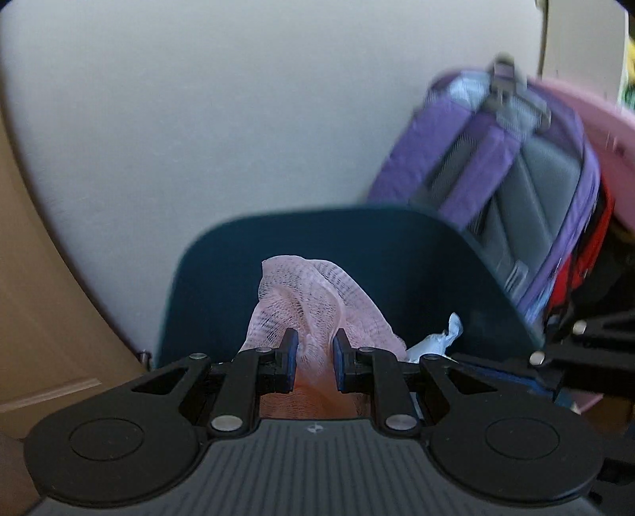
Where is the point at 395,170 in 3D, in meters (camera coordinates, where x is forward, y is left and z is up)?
(0.390, -0.110, 0.130)

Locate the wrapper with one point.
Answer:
[437, 341]

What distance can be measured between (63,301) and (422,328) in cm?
59.9

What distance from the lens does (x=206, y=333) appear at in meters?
0.22

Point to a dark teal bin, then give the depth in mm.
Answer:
[396, 254], 283 mm

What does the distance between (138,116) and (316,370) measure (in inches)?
17.20

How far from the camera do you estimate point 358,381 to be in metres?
0.10

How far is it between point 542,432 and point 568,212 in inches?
11.67

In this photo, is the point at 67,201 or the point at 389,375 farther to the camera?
the point at 67,201

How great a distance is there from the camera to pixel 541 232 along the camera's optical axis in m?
0.25

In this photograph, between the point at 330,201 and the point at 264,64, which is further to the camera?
the point at 330,201

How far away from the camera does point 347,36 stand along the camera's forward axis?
0.34 m

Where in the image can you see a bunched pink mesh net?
(314, 293)

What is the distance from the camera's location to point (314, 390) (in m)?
0.12

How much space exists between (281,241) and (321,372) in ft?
0.51

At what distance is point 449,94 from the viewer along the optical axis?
1.027ft

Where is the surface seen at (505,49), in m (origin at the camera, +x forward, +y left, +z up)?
(0.369, -0.361, 0.408)

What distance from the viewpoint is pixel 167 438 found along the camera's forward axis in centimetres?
5.1

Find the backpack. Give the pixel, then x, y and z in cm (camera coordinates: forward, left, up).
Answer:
(516, 178), at (26.3, -21.9, 9.3)

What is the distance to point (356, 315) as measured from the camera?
144 millimetres

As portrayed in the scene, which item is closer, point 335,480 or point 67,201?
point 335,480
